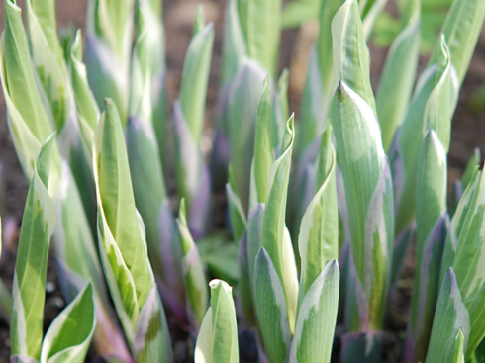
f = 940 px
From where the picture was taken, the rolled hosta leaf at <133, 278> is about 35 cm away.
The camera is separated from the furled leaf at <365, 208> by 34 cm.
The object referred to as the furled leaf at <365, 208> is roughly 9 cm long.
